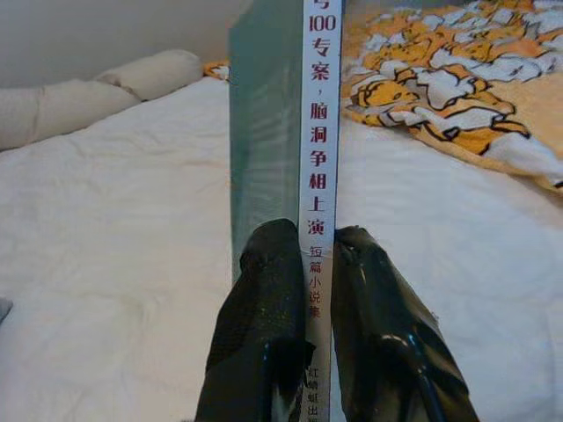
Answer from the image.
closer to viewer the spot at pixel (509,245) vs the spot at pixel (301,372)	the spot at pixel (301,372)
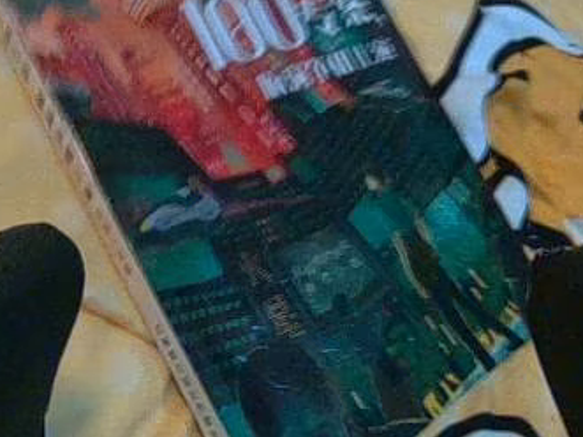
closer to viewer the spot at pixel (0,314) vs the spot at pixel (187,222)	the spot at pixel (0,314)
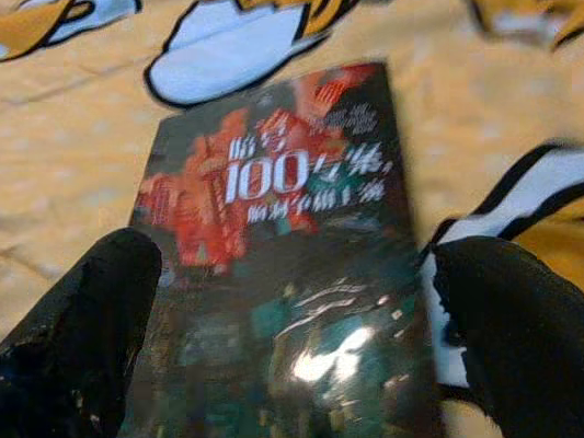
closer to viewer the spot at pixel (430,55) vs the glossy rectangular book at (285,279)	the glossy rectangular book at (285,279)
